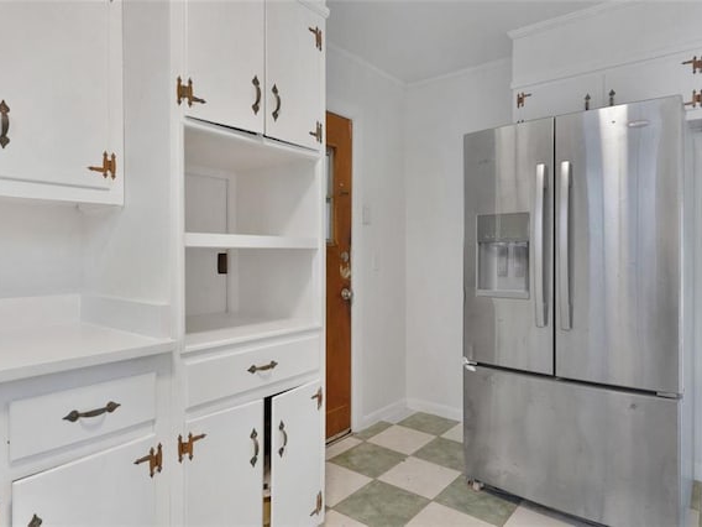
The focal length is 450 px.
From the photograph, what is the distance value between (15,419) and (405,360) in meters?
2.76

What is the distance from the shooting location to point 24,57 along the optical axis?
4.55 feet

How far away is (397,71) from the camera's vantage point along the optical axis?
10.6 ft

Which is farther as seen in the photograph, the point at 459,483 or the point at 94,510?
the point at 459,483

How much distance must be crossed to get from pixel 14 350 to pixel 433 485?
6.51 ft

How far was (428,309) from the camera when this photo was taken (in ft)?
11.2

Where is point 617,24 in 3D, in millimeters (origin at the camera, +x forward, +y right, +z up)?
(2306, 1393, 1250)

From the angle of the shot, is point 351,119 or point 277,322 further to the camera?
point 351,119

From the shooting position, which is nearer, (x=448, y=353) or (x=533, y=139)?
(x=533, y=139)

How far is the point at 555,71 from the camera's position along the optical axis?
250cm

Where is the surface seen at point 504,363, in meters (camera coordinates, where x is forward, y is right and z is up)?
(2.15, 0.74, -0.48)

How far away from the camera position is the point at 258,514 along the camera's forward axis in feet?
5.40

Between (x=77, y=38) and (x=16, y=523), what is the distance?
141 centimetres

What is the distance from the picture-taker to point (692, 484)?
7.42 ft

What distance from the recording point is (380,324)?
129 inches

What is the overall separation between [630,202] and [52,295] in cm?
227

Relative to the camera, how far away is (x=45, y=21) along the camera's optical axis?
1.43 meters

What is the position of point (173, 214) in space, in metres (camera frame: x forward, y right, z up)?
(1.41, -0.54, 0.15)

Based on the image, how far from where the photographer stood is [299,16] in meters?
1.79

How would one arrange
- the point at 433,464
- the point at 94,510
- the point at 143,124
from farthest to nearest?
the point at 433,464
the point at 143,124
the point at 94,510

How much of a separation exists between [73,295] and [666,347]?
2.31 meters

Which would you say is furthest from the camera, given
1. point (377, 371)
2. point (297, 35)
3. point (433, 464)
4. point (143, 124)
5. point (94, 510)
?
point (377, 371)

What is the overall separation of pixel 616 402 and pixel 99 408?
6.26ft
